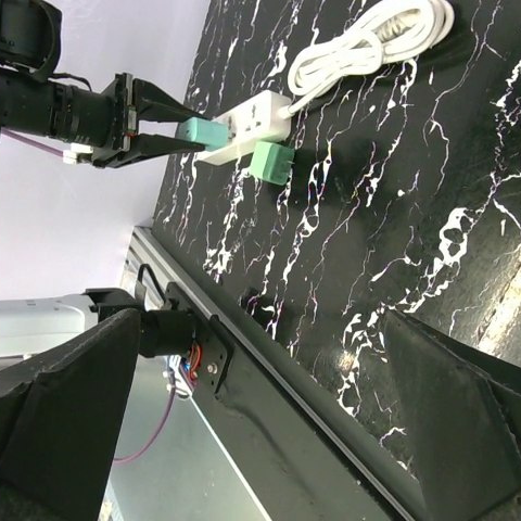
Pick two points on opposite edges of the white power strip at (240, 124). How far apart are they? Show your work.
Real span ≈ 5.8 cm
Endpoints: (233, 107), (252, 151)
Span in pixels = √((252 − 233)² + (151 − 107)²) = 48 px
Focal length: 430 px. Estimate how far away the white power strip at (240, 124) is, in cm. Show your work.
Distance from the camera = focal length × real span / span in pixels = 430 × 5.8 / 48 = 52.0 cm
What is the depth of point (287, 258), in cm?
46.8
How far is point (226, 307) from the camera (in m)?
0.56
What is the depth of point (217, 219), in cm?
58.8
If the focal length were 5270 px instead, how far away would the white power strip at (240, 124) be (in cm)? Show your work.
Distance from the camera = focal length × real span / span in pixels = 5270 × 5.8 / 48 = 636.8 cm
